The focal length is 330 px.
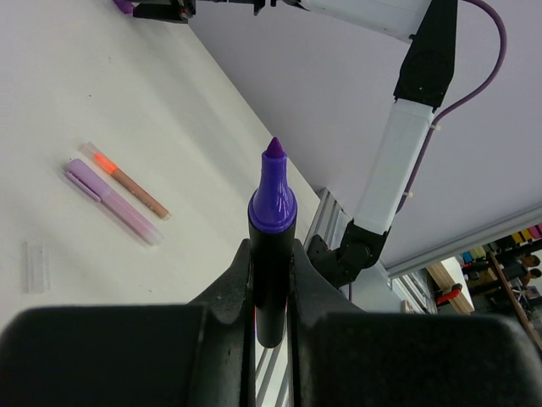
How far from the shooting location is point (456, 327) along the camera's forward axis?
3.3cm

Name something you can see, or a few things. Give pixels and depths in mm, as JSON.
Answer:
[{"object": "marker", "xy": [271, 229], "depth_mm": 106}, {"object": "pink-lilac pen", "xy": [111, 203], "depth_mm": 338}, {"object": "orange pen", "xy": [126, 181], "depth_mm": 371}]

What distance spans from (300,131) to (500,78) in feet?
1.354

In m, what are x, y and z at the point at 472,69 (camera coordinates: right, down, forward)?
(0.382, -0.262, 0.635)

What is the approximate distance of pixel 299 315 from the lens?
7.0cm

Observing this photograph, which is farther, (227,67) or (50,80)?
(227,67)

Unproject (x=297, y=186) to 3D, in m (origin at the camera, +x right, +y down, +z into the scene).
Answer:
(0.048, -0.041, 0.726)

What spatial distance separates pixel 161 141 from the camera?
0.457 metres

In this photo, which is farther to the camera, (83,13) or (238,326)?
(83,13)

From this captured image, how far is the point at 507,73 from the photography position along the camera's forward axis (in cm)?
62.5

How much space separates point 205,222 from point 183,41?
1.295 feet

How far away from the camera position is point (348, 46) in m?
0.679

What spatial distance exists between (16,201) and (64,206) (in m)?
0.038

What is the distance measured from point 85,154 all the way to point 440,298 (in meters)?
1.138

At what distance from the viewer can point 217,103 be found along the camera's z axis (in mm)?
623

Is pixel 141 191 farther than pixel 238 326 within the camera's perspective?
Yes

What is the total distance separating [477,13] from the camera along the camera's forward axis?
59.4 cm

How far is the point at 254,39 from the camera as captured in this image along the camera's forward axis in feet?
2.361
